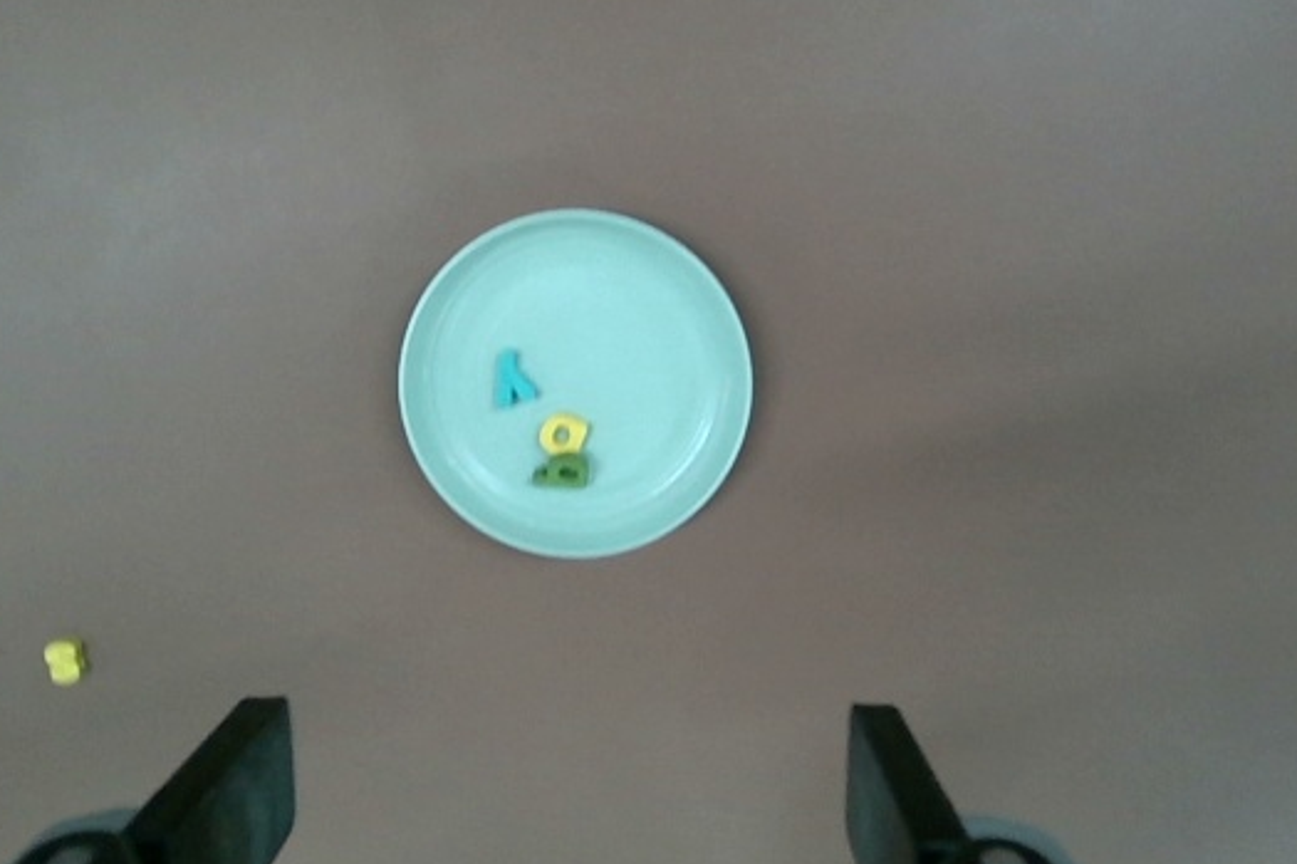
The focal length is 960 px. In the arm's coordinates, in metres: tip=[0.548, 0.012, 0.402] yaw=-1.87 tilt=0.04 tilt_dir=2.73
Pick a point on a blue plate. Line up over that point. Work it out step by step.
Blue plate: at (627, 335)
Spot straight below the gripper: (619, 376)
Offset right in the picture ≈ 0.005 m
Offset up in the picture ≈ 0.024 m
Picture right, in the arm's axes = (cos(yaw), sin(yaw)) = (cos(-1.87), sin(-1.87)) = (-0.295, -0.956)
Picture up, in the arm's axes = (-sin(yaw), cos(yaw)) = (0.956, -0.295)
Move = offset right * picture right + offset up * picture up = 0.005 * (-0.295, -0.956) + 0.024 * (0.956, -0.295) = (0.021, -0.012) m
Target = tip + move = (0.548, 0.012) + (0.021, -0.012) = (0.569, 0.000) m
Distance to move = sqrt(0.021^2 + (-0.012)^2) = 0.024 m
Lined up already (within 0.02 m)? 0.024 >= 0.02, so no
